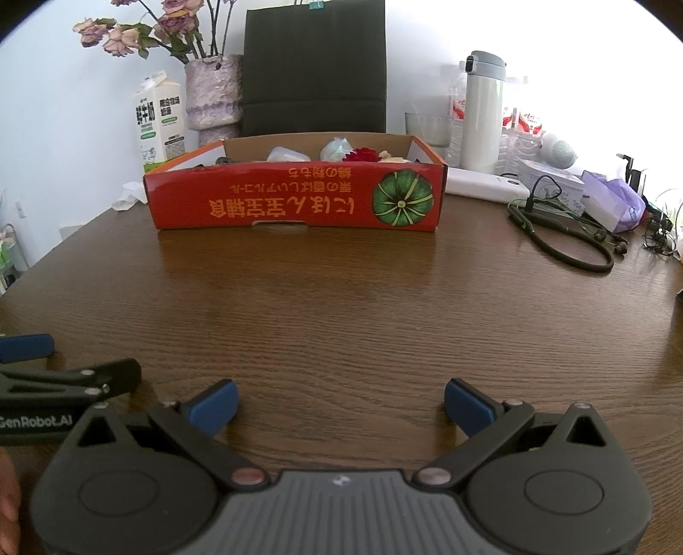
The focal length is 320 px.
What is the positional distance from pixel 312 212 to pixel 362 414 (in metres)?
0.217

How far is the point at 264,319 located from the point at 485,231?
25.6 centimetres

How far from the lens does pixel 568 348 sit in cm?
18.0

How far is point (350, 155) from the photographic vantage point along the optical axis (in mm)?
385

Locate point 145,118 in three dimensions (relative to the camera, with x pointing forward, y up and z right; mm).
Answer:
(430, 354, -370)

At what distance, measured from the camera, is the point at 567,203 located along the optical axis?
1.228 ft

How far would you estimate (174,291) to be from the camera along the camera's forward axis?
0.758ft

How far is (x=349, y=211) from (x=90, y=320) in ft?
0.854

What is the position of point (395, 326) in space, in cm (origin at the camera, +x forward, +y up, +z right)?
(20.0, -1.2, 3.3)

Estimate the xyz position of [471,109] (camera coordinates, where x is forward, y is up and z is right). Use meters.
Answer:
(0.393, 0.307, 0.200)

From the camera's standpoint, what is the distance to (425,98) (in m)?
0.501

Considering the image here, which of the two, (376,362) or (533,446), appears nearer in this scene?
(533,446)

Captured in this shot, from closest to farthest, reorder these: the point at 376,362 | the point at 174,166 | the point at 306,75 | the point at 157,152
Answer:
the point at 376,362
the point at 174,166
the point at 306,75
the point at 157,152

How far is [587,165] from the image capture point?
485mm

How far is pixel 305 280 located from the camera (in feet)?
0.791

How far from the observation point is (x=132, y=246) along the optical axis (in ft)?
0.997

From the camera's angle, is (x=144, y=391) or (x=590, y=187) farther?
(x=590, y=187)

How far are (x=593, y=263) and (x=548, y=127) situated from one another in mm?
370

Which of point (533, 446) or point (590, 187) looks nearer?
point (533, 446)

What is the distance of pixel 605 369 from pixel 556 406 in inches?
2.54

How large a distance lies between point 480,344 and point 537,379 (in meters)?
0.044

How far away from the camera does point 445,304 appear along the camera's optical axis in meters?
0.218

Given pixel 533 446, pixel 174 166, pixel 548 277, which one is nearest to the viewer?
pixel 533 446
